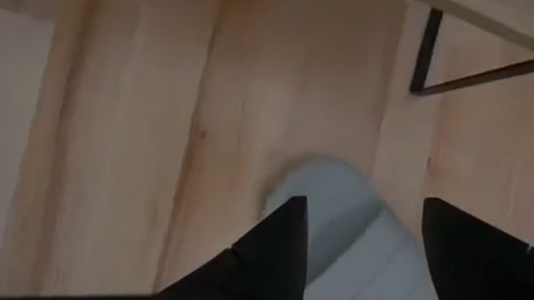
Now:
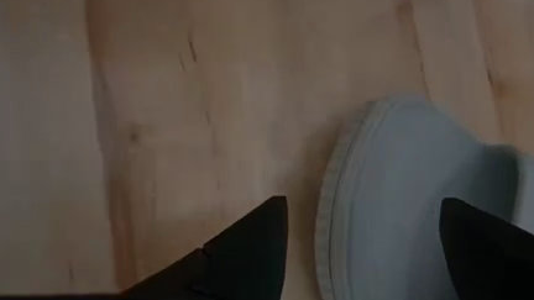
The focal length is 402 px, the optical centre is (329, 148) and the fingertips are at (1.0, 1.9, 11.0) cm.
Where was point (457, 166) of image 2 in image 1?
[350, 211]
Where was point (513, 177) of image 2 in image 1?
[367, 228]
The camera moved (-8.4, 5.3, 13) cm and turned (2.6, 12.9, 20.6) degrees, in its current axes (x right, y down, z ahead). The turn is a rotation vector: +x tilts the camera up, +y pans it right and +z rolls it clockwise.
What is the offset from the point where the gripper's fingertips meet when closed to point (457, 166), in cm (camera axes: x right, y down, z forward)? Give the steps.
Match in image 1: (350, 211)
Lens distortion: small
Corrected for the turn = (350, 211) rotated by (-2.6, -12.9, -20.6) degrees = (285, 235)
Shift in x = 285 - 457 = -172 px
Pixels from centre = 285 - 329 = -44 px
Depth = (focal length * move right - pixels from centre * move ahead) / shift = (402 * (-8.4) - (-44) * 13) / (-172) = (-3376.8 - (-572)) / (-172) = -2804.8 / (-172) = 16.3 cm
Right of the camera = (x - centre x) * depth / focal length = (457 - 329) * 16.3 / 402 = 5.2 cm
Down from the camera = (y - centre y) * depth / focal length = (166 - 148) * 16.3 / 402 = 0.7 cm
From the fingertips = (right, down, depth) - fingertips = (5.2, 0.7, 16.3) - (1.0, 1.9, 11.0) = (4.2, -1.2, 5.3) cm
Between the fingers? no
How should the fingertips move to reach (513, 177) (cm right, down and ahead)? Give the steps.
Match in image 1: (367, 228)
Lens distortion: small
Corrected for the turn = (367, 228) rotated by (-2.6, -12.9, -20.6) degrees = (307, 244)
Shift in x = 307 - 513 = -206 px
Pixels from centre = 307 - 329 = -22 px
Depth = (focal length * move right - pixels from centre * move ahead) / shift = (402 * (-8.4) - (-22) * 13) / (-206) = (-3376.8 - (-286)) / (-206) = -3090.8 / (-206) = 15.0 cm
Right of the camera = (x - centre x) * depth / focal length = (513 - 329) * 15.0 / 402 = 6.9 cm
Down from the camera = (y - centre y) * depth / focal length = (177 - 148) * 15.0 / 402 = 1.1 cm
From the fingertips = (right, down, depth) - fingertips = (6.9, 1.1, 15.0) - (1.0, 1.9, 11.0) = (5.9, -0.8, 4.0) cm
Between the fingers? no
